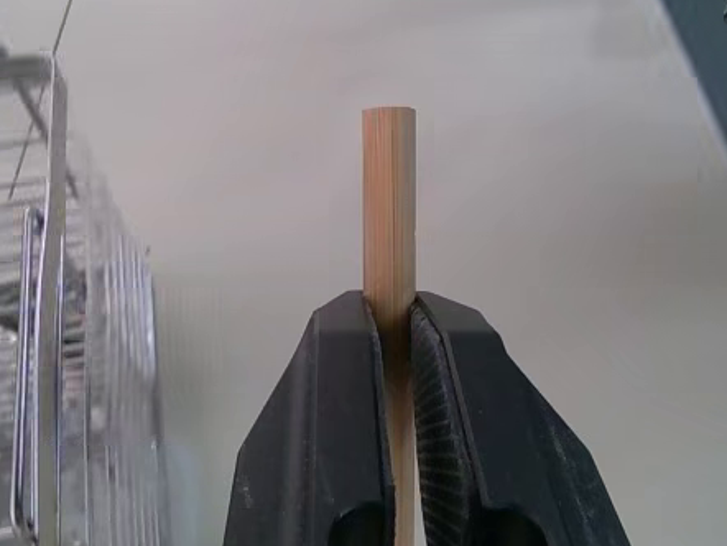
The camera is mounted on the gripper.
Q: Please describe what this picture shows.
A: A black gripper holds a thin wooden stick between its two jaws, with a metal wire basket off to the left.
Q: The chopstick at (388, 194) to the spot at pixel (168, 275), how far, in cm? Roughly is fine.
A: 21 cm
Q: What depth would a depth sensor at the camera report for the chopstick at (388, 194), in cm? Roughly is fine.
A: 10 cm
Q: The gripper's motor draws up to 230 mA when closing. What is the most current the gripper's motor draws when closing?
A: It draws up to 230 mA.
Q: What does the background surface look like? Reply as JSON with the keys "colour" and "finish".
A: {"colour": "pale grey-white", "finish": "mostly plain"}
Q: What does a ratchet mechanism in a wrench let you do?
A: It lets you keep turning a fastener in one direction by swinging the handle back and forth without lifting the wrench off.
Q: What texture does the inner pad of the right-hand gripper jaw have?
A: Ridged, with curved grooves
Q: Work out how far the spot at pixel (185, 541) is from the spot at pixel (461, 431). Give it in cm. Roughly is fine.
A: 21 cm
